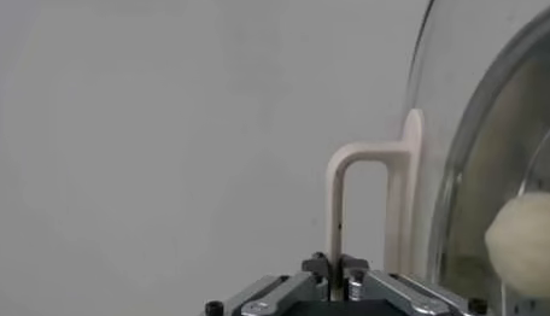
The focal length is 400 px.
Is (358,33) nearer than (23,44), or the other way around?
(358,33)

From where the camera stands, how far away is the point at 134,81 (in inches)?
20.75

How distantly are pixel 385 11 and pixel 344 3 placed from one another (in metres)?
0.05

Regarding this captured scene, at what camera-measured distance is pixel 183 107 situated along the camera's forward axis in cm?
52.7

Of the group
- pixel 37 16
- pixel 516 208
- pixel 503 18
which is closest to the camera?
pixel 516 208

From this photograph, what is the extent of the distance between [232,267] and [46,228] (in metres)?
0.26

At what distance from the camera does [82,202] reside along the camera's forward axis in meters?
0.56

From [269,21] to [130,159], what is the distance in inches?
10.06

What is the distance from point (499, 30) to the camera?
1.493 ft

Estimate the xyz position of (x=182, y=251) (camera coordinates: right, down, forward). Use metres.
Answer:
(-0.126, 0.130, 0.559)

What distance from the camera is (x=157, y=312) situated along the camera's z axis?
57.8 centimetres

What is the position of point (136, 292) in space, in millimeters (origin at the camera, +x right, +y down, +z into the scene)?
(-195, 191, 575)

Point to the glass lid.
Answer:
[466,126]

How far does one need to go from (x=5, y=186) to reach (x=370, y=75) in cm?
50.6

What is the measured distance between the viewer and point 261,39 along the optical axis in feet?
1.65

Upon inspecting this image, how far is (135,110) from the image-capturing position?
53.3 centimetres

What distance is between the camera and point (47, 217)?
566 millimetres

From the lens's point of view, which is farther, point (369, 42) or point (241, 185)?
point (241, 185)
